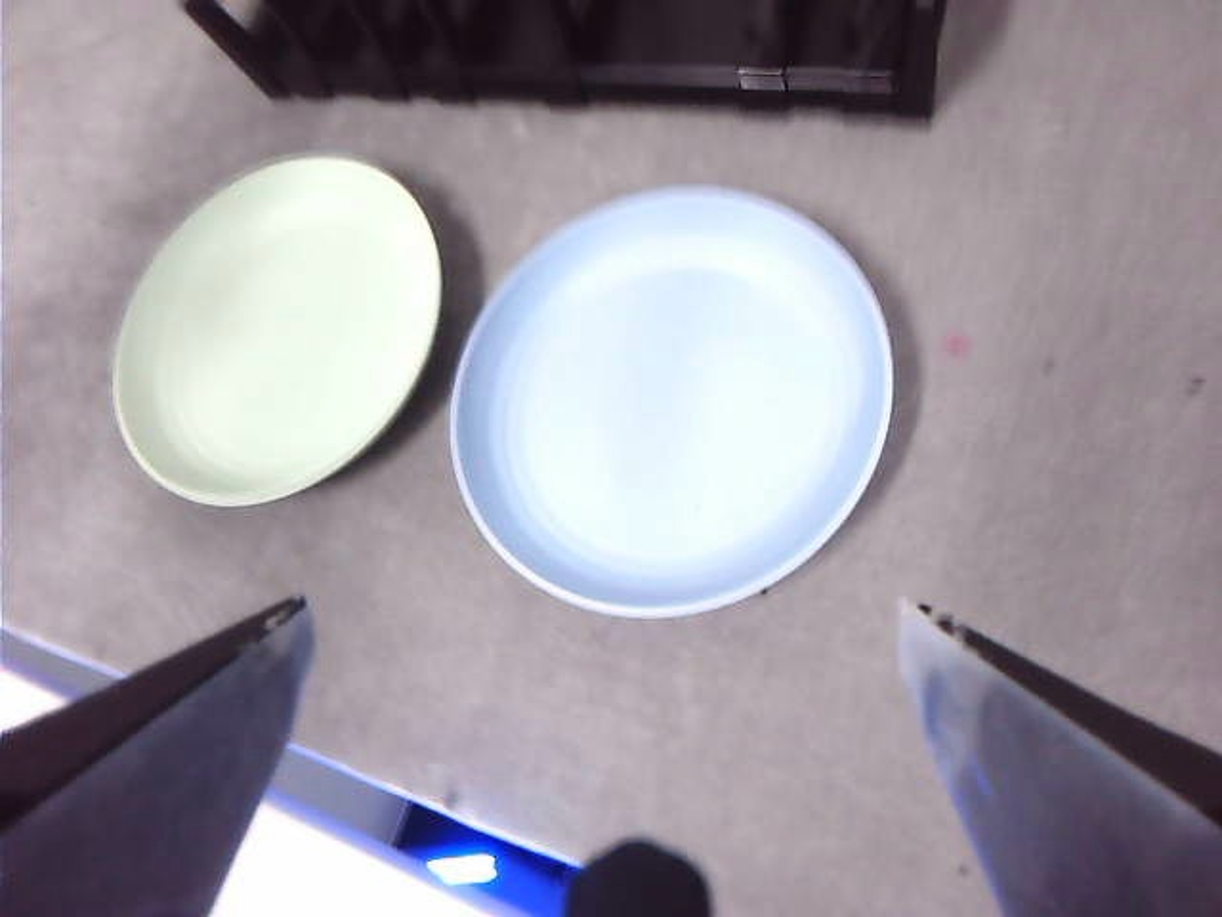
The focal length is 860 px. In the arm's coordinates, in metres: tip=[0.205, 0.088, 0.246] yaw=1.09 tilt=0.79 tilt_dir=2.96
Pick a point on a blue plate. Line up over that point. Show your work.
Blue plate: at (674, 396)
Spot straight below the gripper: (784, 727)
Error right in the picture ≈ -0.041 m
Error up in the picture ≈ 0.146 m
Picture right, in the arm's axes = (cos(yaw), sin(yaw)) = (cos(1.09), sin(1.09)) = (0.462, 0.887)
Picture up, in the arm's axes = (-sin(yaw), cos(yaw)) = (-0.887, 0.462)
Move = error right × picture right + error up × picture up = -0.041 × (0.462, 0.887) + 0.146 × (-0.887, 0.462) = (-0.148, 0.031) m
Target = tip + move = (0.205, 0.088) + (-0.148, 0.031) = (0.057, 0.119) m
Length of the move = √((-0.148)² + 0.031²) = 0.151 m
Lined up before moving (within 0.02 m)? 0.151 ≥ 0.02, so no
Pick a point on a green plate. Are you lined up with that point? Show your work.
Green plate: at (279, 325)
Spot straight below the gripper: (784, 727)
Error right in the picture ≈ -0.268 m
Error up in the picture ≈ 0.215 m
Picture right, in the arm's axes = (cos(yaw), sin(yaw)) = (cos(1.09), sin(1.09)) = (0.462, 0.887)
Picture up, in the arm's axes = (-sin(yaw), cos(yaw)) = (-0.887, 0.462)
Move = error right × picture right + error up × picture up = -0.268 × (0.462, 0.887) + 0.215 × (-0.887, 0.462) = (-0.315, -0.138) m
Target = tip + move = (0.205, 0.088) + (-0.315, -0.138) = (-0.110, -0.050) m
Length of the move = √((-0.315)² + (-0.138)²) = 0.344 m
Lined up (within 0.02 m)? 0.344 ≥ 0.02, so no
